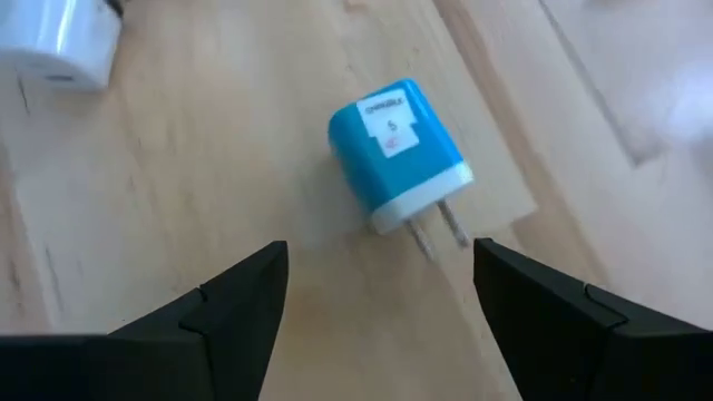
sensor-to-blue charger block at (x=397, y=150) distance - 10.8 cm
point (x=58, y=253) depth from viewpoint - 13.1 cm
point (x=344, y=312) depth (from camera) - 13.1 cm
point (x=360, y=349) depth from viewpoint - 12.8 cm
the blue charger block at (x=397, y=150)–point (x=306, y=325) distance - 7.0 cm
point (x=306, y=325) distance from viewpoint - 12.9 cm
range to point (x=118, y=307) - 12.8 cm
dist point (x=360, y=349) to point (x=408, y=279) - 3.0 cm
